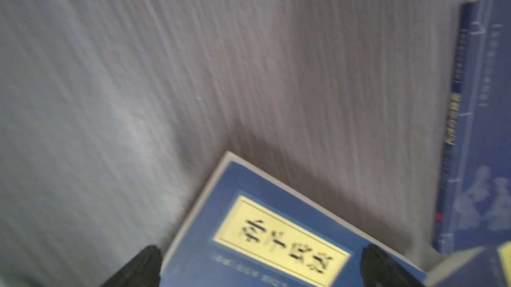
Q: How far forward is the yellow title label at (x=255, y=231), measured from the fingertips along where the gripper points?
Options: 0.028 m | 0.014 m | 0.060 m
A: 0.028 m
Q: left or right to line up w/ the book at (x=494, y=195)?
Options: left | right
A: right
Q: what's the forward distance to the book at (x=494, y=195) from the fingertips along the approach axis
Options: 0.024 m | 0.067 m | 0.040 m
A: 0.067 m
